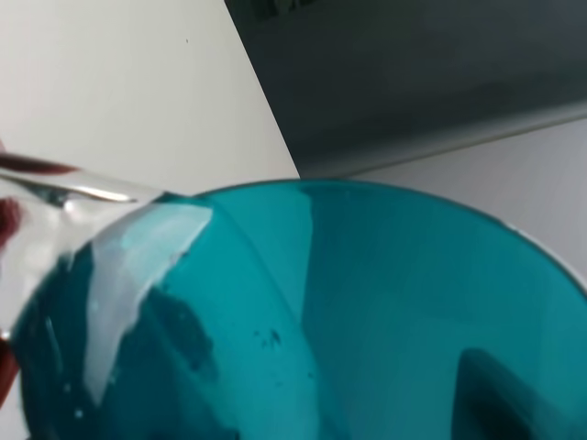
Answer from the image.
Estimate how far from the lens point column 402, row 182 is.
Close to 673mm.
